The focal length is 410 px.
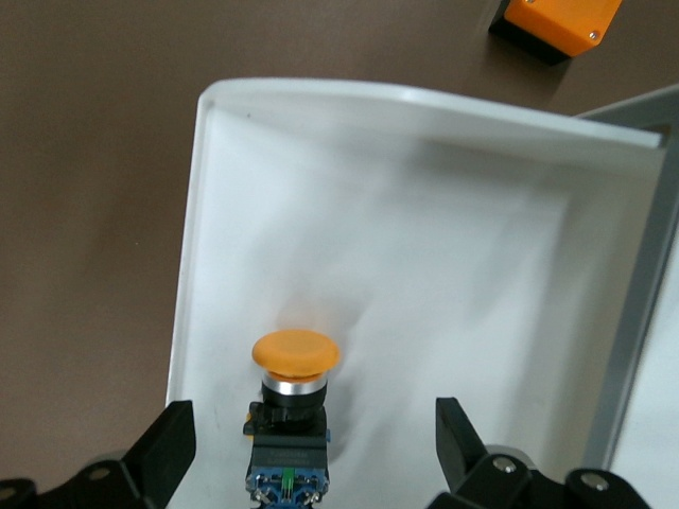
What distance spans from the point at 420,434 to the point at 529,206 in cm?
12.9

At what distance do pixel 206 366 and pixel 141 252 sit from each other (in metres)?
0.24

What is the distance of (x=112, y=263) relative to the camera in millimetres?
397

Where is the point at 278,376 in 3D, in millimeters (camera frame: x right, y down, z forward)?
(-26, 50, 170)

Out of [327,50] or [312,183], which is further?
[327,50]

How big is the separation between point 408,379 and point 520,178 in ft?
0.37

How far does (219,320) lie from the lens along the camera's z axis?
0.19m

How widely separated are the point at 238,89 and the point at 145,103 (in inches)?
10.57

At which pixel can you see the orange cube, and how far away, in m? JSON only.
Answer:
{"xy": [557, 21], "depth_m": 0.332}

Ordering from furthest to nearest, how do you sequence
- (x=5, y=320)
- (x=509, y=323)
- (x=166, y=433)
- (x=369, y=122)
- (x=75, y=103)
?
(x=5, y=320)
(x=75, y=103)
(x=509, y=323)
(x=369, y=122)
(x=166, y=433)

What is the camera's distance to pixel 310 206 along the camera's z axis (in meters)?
0.19

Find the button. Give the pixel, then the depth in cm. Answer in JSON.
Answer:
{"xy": [290, 414], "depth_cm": 17.3}

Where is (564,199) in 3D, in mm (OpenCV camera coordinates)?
(108, -27, 198)

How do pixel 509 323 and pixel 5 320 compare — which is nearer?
pixel 509 323

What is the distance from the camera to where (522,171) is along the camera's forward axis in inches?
7.66

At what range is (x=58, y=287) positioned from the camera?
397 millimetres

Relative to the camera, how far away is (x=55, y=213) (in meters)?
0.39

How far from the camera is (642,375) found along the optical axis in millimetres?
140

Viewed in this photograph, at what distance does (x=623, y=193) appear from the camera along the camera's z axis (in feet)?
0.63
